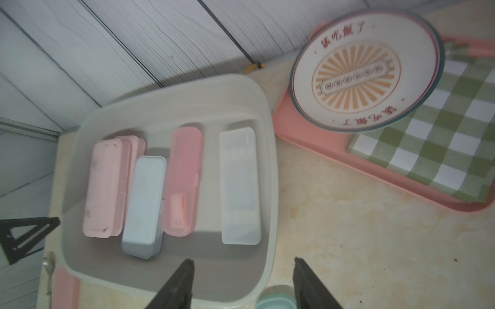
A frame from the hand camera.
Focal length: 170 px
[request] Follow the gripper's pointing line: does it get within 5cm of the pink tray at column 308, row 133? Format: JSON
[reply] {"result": false}
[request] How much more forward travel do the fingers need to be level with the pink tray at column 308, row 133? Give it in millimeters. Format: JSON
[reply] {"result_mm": 241}
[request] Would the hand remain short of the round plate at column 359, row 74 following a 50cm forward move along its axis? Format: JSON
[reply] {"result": false}
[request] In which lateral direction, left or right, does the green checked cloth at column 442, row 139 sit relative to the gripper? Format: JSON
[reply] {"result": "right"}
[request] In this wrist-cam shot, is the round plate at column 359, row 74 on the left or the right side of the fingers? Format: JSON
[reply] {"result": "right"}
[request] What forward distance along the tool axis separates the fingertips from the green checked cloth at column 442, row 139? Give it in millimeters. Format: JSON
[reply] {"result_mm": 163}
